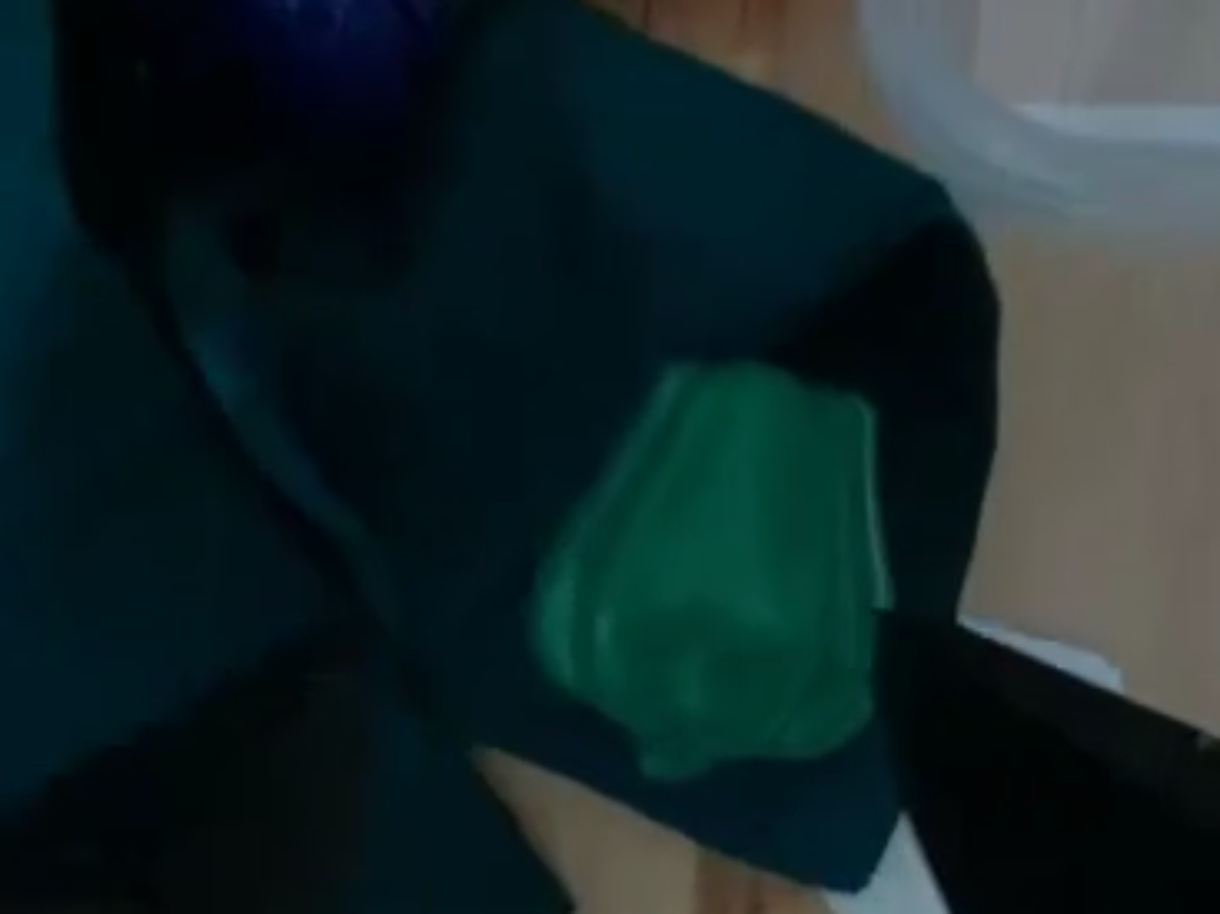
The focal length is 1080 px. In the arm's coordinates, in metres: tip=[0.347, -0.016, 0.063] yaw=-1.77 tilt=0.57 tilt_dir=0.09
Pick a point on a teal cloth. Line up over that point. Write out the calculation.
Teal cloth: pixel (31, 603)
Where the gripper would land: (651, 672)
Error right in the image: about -0.082 m
Error up in the image: about 0.009 m
Image right, in the arm's axes = (cos(yaw), sin(yaw)) = (cos(-1.77), sin(-1.77)) = (-0.198, -0.980)
Image up, in the arm's axes = (-sin(yaw), cos(yaw)) = (0.980, -0.198)
Move = error right * image right + error up * image up = -0.082 * (-0.198, -0.980) + 0.009 * (0.980, -0.198) = (0.025, 0.079) m
Goal = tip + move = (0.347, -0.016) + (0.025, 0.079) = (0.372, 0.063) m
Length of the move = sqrt(0.025^2 + 0.079^2) = 0.083 m
Already lined up (within 0.02 m)? 0.083 >= 0.02, so no
